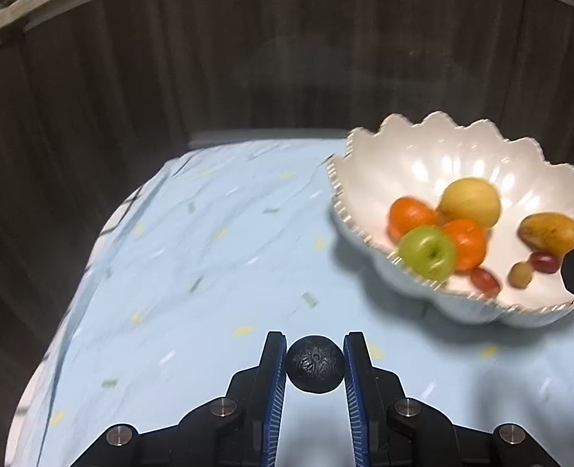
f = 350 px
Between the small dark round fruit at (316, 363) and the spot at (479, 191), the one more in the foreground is the small dark round fruit at (316, 363).
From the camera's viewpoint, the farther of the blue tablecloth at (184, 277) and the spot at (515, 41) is the spot at (515, 41).
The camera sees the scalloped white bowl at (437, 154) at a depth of 0.370 m.
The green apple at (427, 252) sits 0.240 m from the camera.
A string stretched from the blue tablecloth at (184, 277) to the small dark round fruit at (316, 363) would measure 0.213 m.
